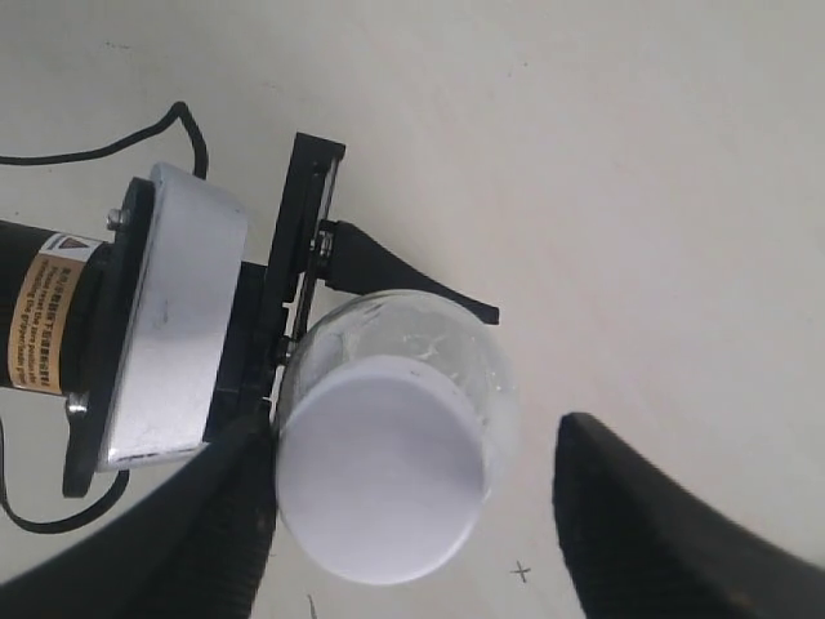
<question>Left/right offset of the bottle cap near (380,471) with respect to the end effector? Measure in millimetres. Use signs: + is right.</question>
<answer>-7</answer>
<question>what depth is the bottle cap near (380,471) at
Measure in millimetres.</question>
<answer>115</answer>
